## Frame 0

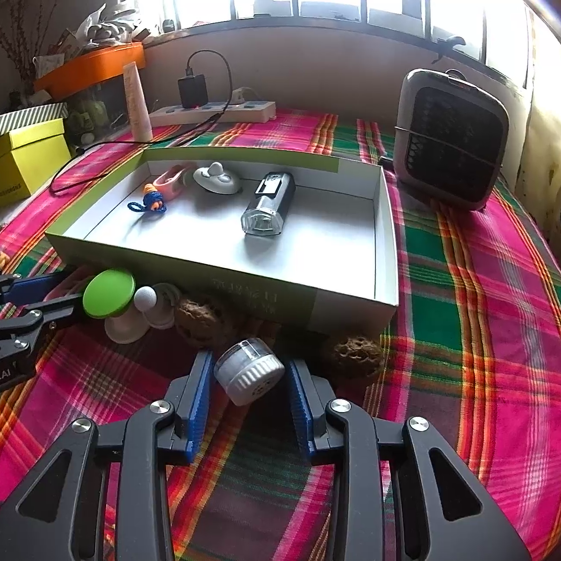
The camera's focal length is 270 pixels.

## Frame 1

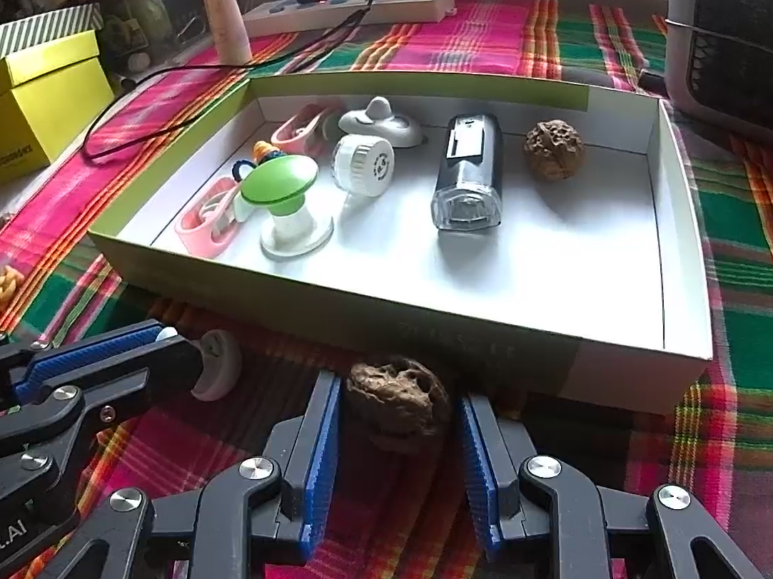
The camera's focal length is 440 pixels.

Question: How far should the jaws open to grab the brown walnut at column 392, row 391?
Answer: The brown walnut at column 392, row 391: about 2.2 centimeters.

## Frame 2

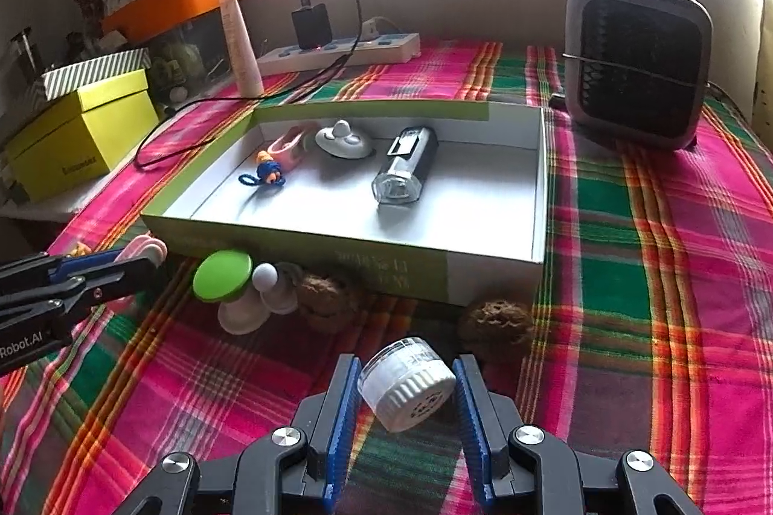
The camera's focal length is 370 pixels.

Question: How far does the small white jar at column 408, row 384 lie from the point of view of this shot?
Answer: It's roughly 10.2 centimeters from the lens.

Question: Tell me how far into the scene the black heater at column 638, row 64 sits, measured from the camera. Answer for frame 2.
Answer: The camera is 19.6 centimeters from the black heater at column 638, row 64.

